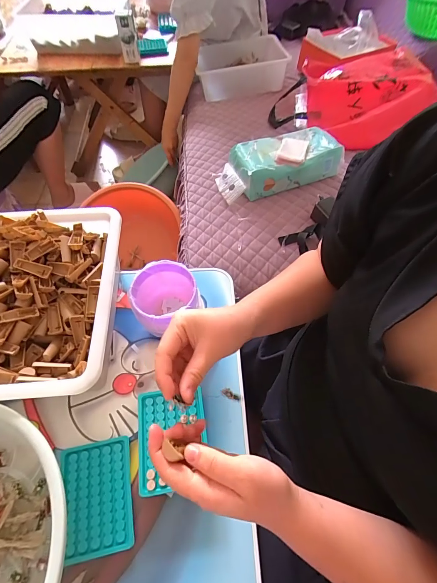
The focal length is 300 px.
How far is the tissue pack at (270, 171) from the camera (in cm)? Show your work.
Endpoints: (215, 179), (344, 150)
Physical span ≈ 36.2 cm
Span in the image = sqrt((344 - 215)^2 + (179 - 150)^2) = 132 px
Distance from the camera = focal length * physical span / span in the image = 300 * 36.2 / 132 = 82.3 cm
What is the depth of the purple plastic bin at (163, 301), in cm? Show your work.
Endpoints: (134, 314), (191, 272)
Physical span ≈ 12.4 cm
Span in the image = sqrt((191 - 134)^2 + (314 - 272)^2) = 71 px
Distance from the camera = focal length * physical span / span in the image = 300 * 12.4 / 71 = 52.4 cm
